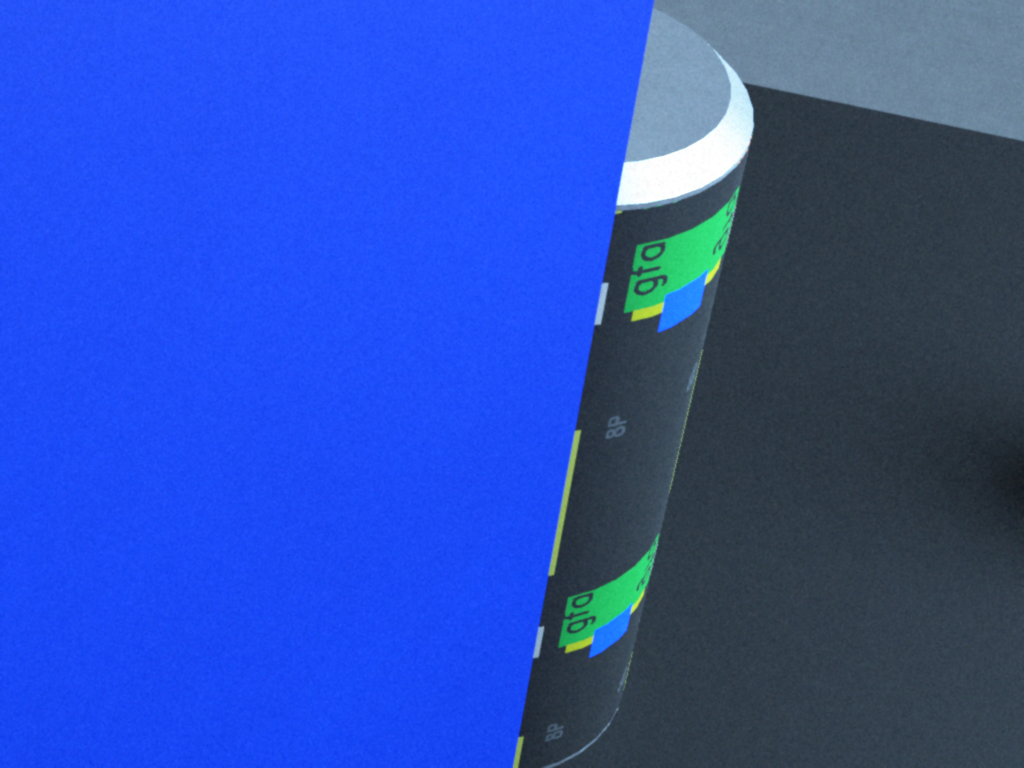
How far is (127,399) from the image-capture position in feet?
0.621

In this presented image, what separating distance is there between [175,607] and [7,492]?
0.035m

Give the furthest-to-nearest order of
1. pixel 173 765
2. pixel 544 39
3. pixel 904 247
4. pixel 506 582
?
pixel 904 247
pixel 506 582
pixel 173 765
pixel 544 39

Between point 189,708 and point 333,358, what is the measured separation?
0.044m

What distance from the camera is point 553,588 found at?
339 millimetres

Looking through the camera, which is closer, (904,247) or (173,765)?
(173,765)

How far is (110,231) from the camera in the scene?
0.574 ft

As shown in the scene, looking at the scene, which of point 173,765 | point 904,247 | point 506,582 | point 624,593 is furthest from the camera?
point 904,247

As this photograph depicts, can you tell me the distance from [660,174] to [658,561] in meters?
0.145

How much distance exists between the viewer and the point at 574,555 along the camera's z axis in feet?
1.099

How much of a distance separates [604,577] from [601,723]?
0.045 m

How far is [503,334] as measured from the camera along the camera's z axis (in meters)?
0.236

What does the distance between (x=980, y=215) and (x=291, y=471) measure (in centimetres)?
33.6

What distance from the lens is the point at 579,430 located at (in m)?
0.316

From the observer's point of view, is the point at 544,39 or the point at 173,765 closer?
the point at 544,39

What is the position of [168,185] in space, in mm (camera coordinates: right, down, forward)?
(-29, -17, 178)

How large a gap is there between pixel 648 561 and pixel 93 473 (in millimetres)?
176

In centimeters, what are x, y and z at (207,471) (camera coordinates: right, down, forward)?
(-3.0, 0.8, 20.5)

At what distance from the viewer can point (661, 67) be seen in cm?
30.7

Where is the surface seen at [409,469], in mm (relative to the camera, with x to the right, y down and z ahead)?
(-11, 10, 236)

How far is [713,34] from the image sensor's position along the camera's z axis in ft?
5.988

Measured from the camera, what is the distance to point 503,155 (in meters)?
0.216
